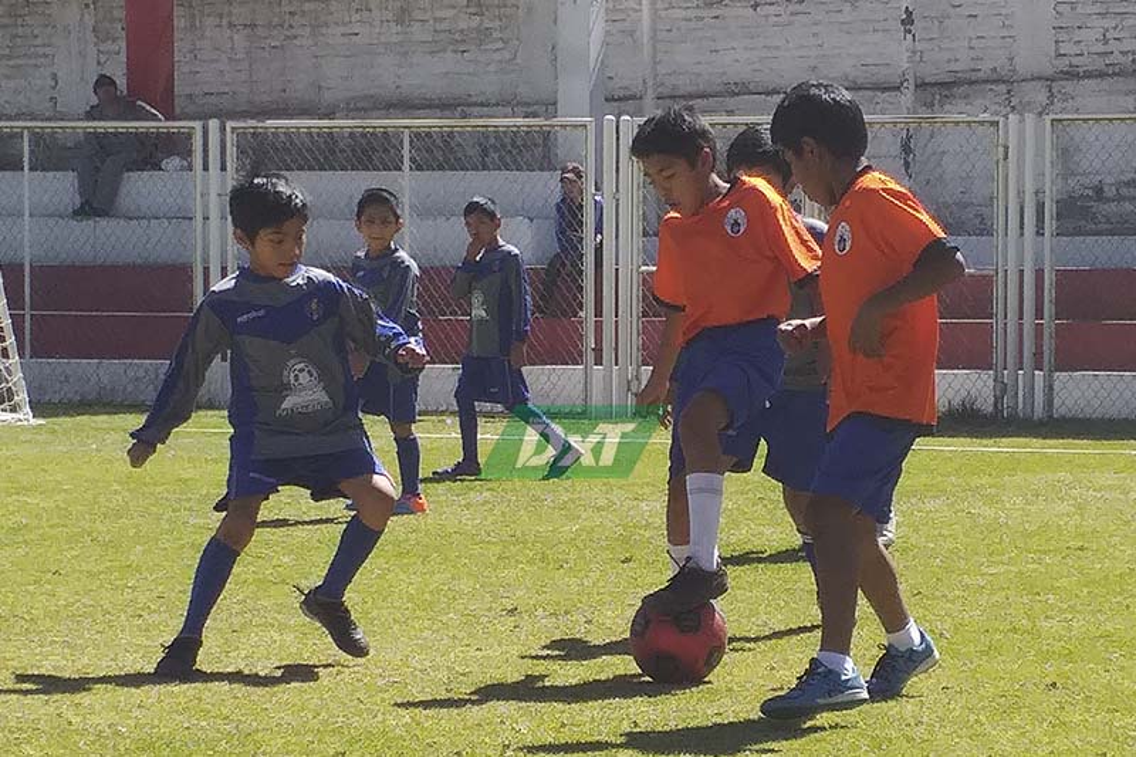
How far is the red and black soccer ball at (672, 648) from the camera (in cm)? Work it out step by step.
Opposite edges: (629, 643), (727, 643)
Real span: about 29.3 cm
Span in the image = 727 - 629 = 98 px
Focal length: about 2110 px
Distance = focal length * real span / span in the image = 2110 * 29.3 / 98 = 630.8 cm
